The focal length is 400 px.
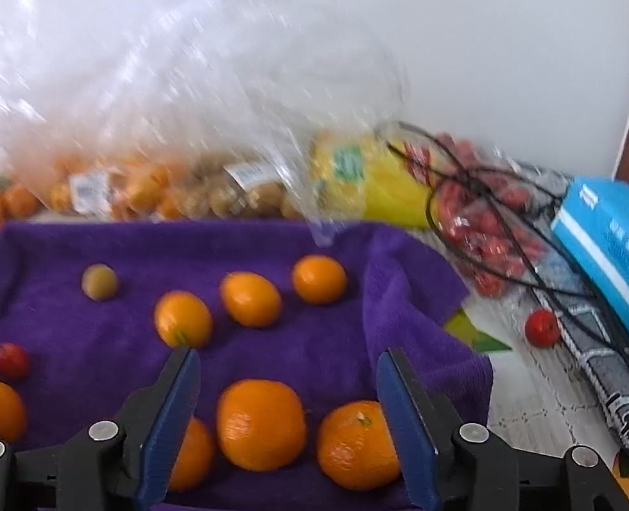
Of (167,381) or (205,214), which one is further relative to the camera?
(205,214)

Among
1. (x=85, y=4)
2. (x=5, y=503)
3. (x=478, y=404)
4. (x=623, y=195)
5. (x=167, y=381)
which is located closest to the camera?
(x=5, y=503)

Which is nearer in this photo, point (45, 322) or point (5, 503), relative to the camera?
point (5, 503)

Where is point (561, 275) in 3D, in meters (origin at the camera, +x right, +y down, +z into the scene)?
(0.187, 0.015, 0.257)

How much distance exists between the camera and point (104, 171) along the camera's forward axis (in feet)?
1.05

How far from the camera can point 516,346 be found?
0.24 metres

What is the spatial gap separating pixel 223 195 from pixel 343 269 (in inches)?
5.16

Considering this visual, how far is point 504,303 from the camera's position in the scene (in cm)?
26.8

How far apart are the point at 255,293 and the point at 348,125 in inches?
5.01

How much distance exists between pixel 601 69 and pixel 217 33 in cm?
45.4

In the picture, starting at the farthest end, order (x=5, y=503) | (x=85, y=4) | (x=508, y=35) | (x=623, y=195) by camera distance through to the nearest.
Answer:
(x=508, y=35) → (x=623, y=195) → (x=85, y=4) → (x=5, y=503)

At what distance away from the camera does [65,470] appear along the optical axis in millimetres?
56

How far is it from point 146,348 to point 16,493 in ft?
0.59

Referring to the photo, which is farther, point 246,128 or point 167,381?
point 246,128

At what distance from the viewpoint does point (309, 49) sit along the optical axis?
238 millimetres

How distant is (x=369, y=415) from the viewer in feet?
0.52

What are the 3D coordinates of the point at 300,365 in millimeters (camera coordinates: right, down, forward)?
(-8, 63, 222)

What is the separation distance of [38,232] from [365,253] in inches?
10.47

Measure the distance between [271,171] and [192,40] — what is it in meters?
0.14

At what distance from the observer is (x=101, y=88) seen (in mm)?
249

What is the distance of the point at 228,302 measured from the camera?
239 millimetres

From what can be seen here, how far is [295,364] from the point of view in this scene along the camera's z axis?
222 millimetres

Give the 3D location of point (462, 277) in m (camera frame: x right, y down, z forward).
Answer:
(0.112, 0.016, 0.286)
